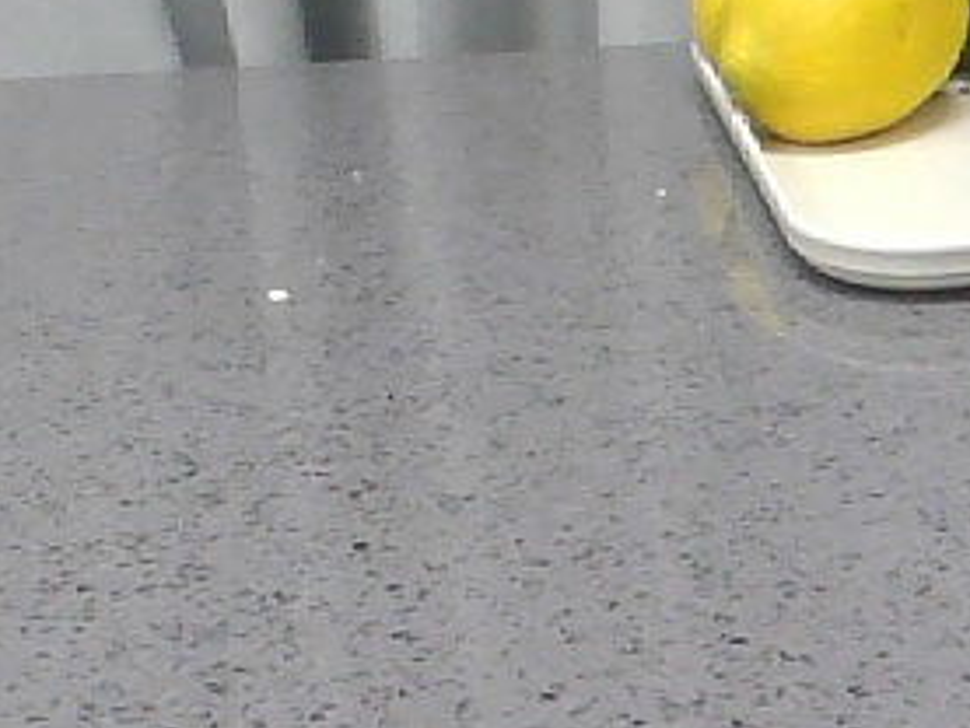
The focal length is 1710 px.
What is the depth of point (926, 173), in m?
0.49
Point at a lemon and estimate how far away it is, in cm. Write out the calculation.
Location: (845, 12)
Edge pixels: (719, 29), (964, 29)
Apparent span = 964 - 719 = 245 px
Physical span ≈ 7.3 cm
Depth = focal length · physical span / apparent span = 1710 · 7.3 / 245 = 51.0 cm
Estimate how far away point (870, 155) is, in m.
0.51
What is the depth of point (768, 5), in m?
0.50
